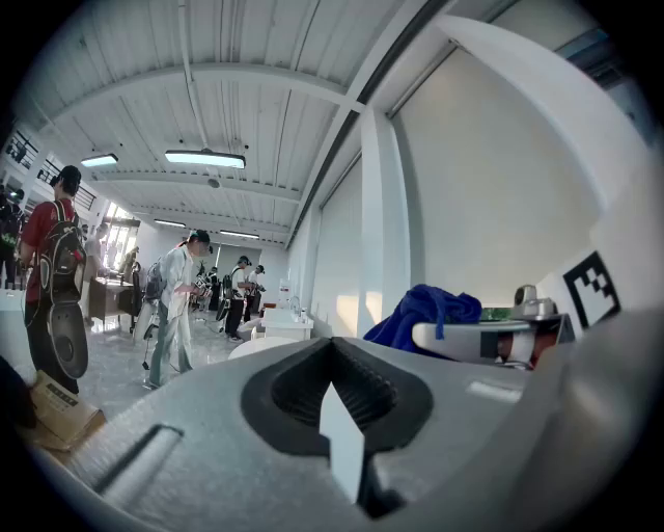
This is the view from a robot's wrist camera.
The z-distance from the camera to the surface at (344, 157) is 5.3 feet.
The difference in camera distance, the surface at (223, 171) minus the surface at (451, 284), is 5.2 feet.
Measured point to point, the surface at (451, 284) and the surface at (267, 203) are 11.5 feet apart.
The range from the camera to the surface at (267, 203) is 10.3 feet.
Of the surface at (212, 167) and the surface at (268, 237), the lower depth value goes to the surface at (212, 167).
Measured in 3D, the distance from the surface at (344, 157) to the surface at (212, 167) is 6.8 feet.
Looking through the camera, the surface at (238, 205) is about 10.5 feet away.
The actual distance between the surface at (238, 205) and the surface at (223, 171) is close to 3.7 feet.
